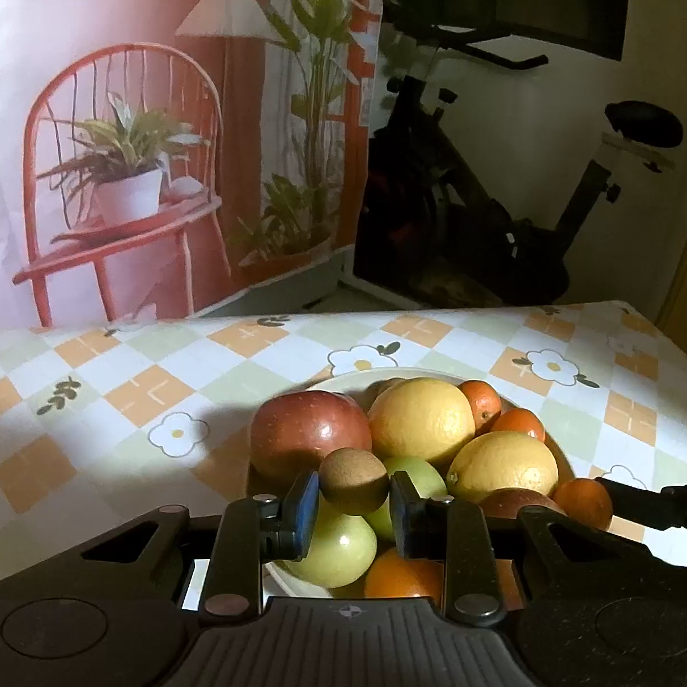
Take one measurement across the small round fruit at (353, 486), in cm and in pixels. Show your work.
Physical size ≈ 2.5 cm
Endpoints: (353, 448), (353, 514)
Size in the image = 514 − 448 = 66 px
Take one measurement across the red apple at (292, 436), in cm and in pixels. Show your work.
Physical size ≈ 6.4 cm
Endpoints: (250, 456), (359, 406)
Size in the image = √((359 − 250)² + (456 − 406)²) = 120 px
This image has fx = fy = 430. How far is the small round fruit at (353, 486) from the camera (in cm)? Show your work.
Depth = focal length × physical size / size in the image = 430 × 2.5 / 66 = 16.3 cm
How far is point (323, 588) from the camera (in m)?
0.189
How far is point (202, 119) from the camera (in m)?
0.679
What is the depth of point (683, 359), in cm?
41.1
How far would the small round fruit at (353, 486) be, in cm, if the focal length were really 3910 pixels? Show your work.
Depth = focal length × physical size / size in the image = 3910 × 2.5 / 66 = 148.1 cm
